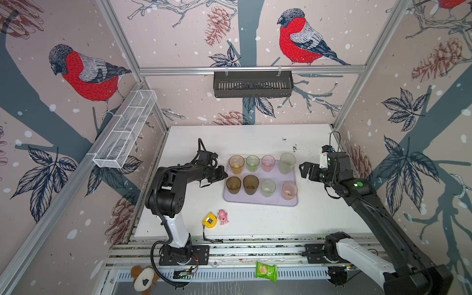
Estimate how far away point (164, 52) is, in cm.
89.5
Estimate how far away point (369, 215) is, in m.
0.476
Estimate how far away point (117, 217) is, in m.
0.803
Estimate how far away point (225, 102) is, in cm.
113.4
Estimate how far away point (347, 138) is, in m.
1.127
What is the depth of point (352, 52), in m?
0.891
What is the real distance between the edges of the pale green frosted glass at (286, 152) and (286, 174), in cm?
13.8
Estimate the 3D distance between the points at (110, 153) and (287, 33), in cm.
93.1
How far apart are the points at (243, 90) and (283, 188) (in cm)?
60.0
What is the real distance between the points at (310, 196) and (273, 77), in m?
0.646
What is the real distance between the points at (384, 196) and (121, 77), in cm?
136.4
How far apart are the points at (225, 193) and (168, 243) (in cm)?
35.1
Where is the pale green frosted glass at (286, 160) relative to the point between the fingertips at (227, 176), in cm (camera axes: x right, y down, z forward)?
31.5, -9.3, -5.2
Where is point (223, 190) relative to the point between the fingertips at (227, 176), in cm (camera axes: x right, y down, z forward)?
-1.4, 6.0, -5.8
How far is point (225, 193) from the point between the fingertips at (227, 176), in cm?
10.0
